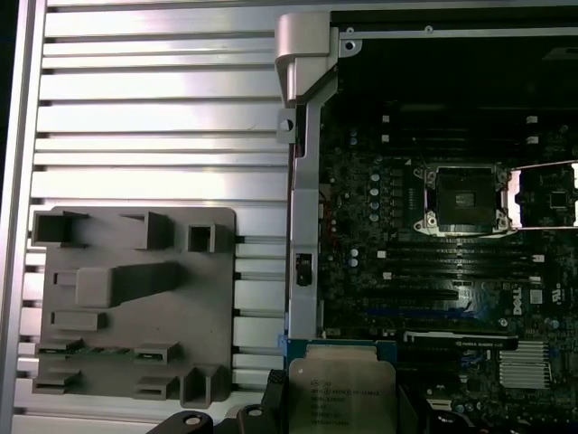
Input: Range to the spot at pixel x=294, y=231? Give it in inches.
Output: 8.7 in
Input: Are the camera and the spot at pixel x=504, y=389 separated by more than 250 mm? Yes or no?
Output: yes
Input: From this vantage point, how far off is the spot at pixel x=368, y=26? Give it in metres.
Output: 0.228 m
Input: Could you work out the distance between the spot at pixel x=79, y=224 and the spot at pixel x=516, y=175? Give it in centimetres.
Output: 46.8 cm
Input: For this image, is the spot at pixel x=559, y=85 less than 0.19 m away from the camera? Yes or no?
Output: no
